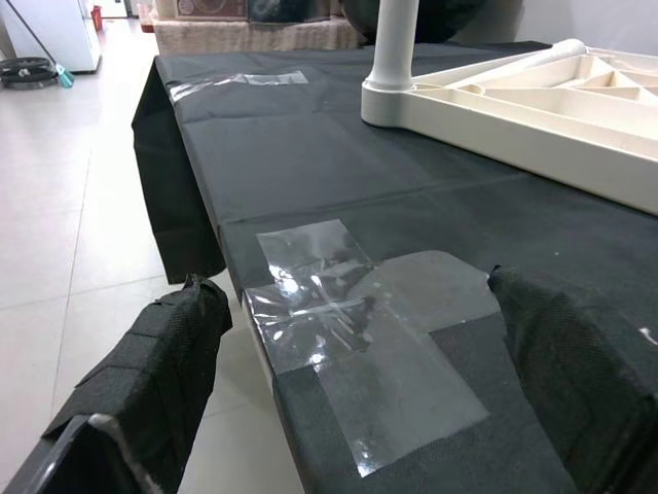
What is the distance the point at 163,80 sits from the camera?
0.579 m

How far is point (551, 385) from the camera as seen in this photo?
0.258ft

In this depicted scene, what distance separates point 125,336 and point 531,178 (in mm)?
343

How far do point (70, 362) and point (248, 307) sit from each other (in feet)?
3.331

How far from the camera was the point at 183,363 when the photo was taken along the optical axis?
0.078 metres

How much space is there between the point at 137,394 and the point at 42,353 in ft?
3.937

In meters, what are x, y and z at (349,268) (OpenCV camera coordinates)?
(0.008, 0.013, 0.237)

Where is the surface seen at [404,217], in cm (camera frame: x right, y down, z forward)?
(4.7, -1.8, 28.5)

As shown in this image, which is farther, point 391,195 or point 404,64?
point 404,64

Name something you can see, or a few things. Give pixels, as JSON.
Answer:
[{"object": "flat clear plastic bag", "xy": [350, 329]}]

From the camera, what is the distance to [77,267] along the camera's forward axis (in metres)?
1.293

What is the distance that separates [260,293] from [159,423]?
0.148 metres

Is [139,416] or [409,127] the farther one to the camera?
[409,127]

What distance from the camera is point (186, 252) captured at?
87.8 cm

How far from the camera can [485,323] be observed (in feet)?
0.661

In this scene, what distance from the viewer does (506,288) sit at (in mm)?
95

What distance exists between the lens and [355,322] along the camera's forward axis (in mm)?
201

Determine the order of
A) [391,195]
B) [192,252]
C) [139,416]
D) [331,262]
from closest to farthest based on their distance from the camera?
[139,416] → [331,262] → [391,195] → [192,252]
